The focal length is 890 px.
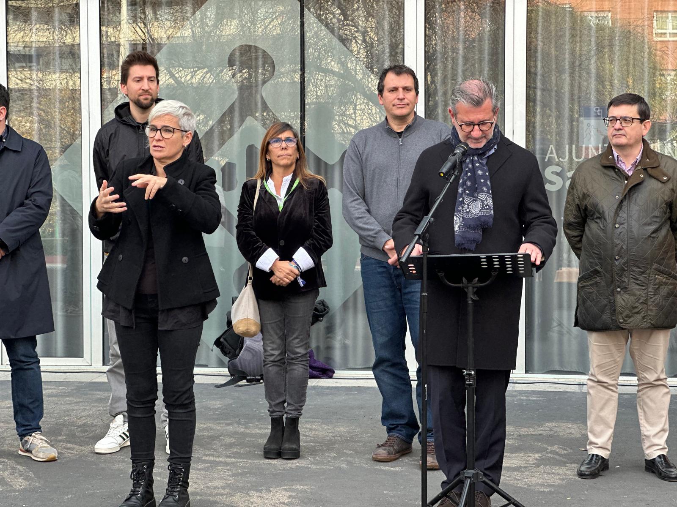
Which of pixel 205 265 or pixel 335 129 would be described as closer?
pixel 205 265

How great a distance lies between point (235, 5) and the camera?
767 cm

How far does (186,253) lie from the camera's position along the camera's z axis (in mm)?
4250

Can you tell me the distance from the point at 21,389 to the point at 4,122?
61.8 inches

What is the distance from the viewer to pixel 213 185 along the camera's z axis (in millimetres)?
4422

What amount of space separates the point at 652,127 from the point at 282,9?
3.23 metres

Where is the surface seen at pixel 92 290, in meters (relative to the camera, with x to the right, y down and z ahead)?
(-2.17, 0.32, 7.86)

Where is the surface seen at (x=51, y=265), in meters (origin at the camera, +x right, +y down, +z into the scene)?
(-2.56, 0.11, 7.95)

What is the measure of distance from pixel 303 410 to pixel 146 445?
7.72ft

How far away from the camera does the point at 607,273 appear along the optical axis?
4898 millimetres

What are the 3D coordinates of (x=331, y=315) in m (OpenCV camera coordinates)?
(-0.06, 0.53, 7.64)

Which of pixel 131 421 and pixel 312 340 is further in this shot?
pixel 312 340

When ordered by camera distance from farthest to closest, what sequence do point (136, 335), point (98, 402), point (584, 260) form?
point (98, 402) → point (584, 260) → point (136, 335)

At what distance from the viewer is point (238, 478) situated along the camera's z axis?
189 inches

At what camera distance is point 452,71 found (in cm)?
745

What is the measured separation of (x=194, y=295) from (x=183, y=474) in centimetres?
84

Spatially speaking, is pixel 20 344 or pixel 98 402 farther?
pixel 98 402

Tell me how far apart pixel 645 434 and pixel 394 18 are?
4.10 metres

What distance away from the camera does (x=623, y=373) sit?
729 cm

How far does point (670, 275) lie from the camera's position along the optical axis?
15.9 feet

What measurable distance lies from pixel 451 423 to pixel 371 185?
63.5 inches

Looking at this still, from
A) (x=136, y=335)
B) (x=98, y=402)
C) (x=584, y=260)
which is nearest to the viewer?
(x=136, y=335)

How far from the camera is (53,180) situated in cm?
785
